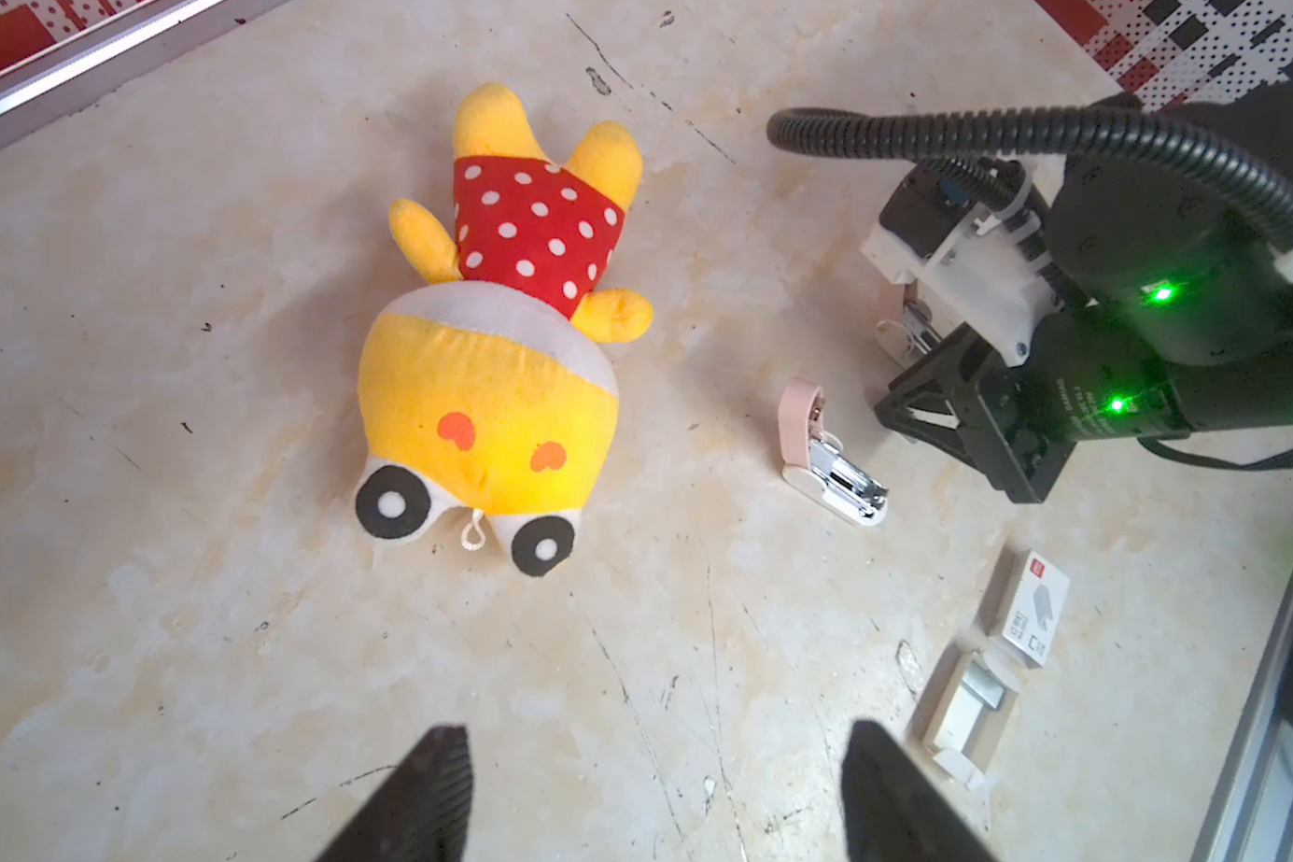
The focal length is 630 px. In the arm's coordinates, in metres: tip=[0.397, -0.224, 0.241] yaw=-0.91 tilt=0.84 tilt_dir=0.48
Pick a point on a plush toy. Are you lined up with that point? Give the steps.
Plush toy: pixel (488, 383)
Where the gripper would land if lowered straight down: (550, 689)
Error right in the image ~ -0.037 m
Error up in the image ~ 0.112 m
Image right, in the arm's axes = (cos(yaw), sin(yaw)) = (cos(-0.91), sin(-0.91)) = (0.614, -0.790)
Image up, in the arm's axes = (-sin(yaw), cos(yaw)) = (0.790, 0.614)
Move = error right * image right + error up * image up = -0.037 * (0.614, -0.790) + 0.112 * (0.790, 0.614) = (0.066, 0.098) m
Goal = tip + move = (0.397, -0.224) + (0.066, 0.098) = (0.463, -0.126) m
Distance to move = sqrt(0.066**2 + 0.098**2) = 0.118 m
Lined up (within 0.02 m)? 0.118 >= 0.02, so no
